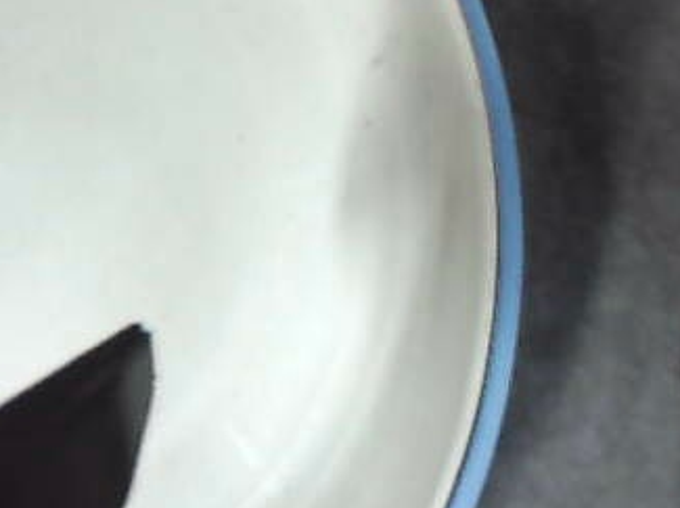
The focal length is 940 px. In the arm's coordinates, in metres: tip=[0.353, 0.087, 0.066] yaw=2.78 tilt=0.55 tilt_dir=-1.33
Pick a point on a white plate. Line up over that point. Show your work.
White plate: pixel (114, 40)
Where the gripper would land: (461, 334)
Gap right in the image ≈ -0.070 m
Gap up in the image ≈ 0.048 m
Image right, in the arm's axes = (cos(yaw), sin(yaw)) = (cos(2.78), sin(2.78)) = (-0.935, 0.354)
Image up, in the arm's axes = (-sin(yaw), cos(yaw)) = (-0.354, -0.935)
Move = gap right × image right + gap up × image up = -0.070 × (-0.935, 0.354) + 0.048 × (-0.354, -0.935) = (0.048, -0.070) m
Goal = tip + move = (0.353, 0.087) + (0.048, -0.070) = (0.401, 0.017) m
Length of the move = √(0.048² + (-0.070)²) = 0.085 m
Lined up already (within 0.02 m)? 0.085 ≥ 0.02, so no
